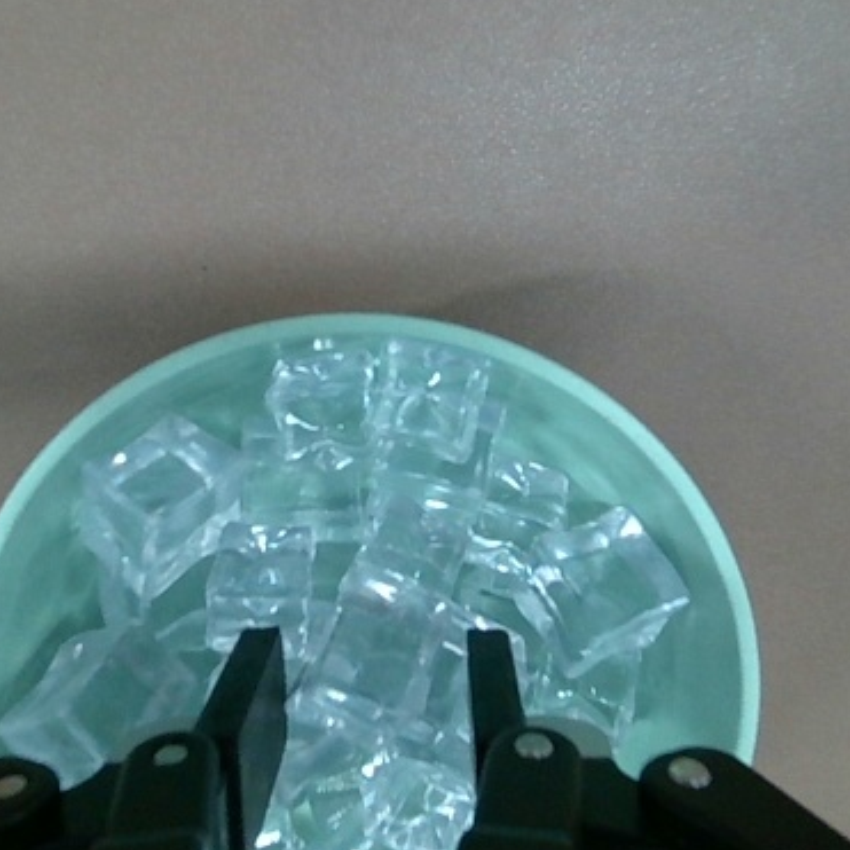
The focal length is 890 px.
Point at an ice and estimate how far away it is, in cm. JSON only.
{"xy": [601, 592], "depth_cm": 16.5}
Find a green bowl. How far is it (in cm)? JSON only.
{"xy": [30, 585], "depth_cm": 15.4}
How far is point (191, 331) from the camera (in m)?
0.19
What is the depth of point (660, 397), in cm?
19.3
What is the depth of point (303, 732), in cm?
16.5
